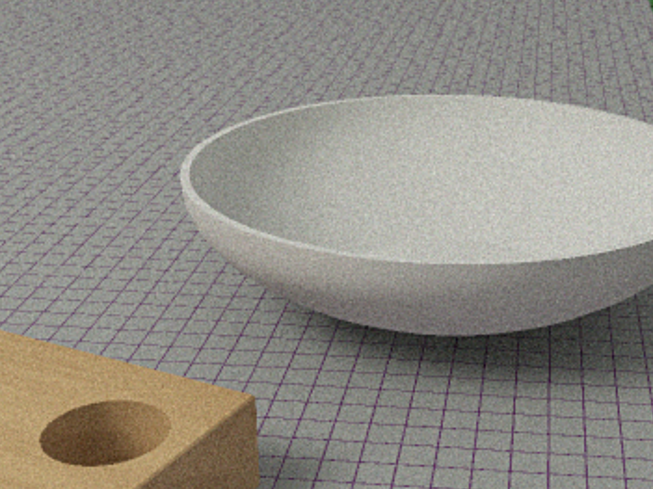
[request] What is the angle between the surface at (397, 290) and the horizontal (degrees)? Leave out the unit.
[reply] 69
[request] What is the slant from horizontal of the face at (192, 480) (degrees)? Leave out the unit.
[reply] 90
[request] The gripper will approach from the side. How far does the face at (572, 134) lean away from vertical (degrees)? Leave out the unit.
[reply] 23
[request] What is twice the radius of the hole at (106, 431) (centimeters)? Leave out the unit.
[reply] 2.6
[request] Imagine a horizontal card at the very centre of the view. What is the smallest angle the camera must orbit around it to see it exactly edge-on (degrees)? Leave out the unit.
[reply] 22
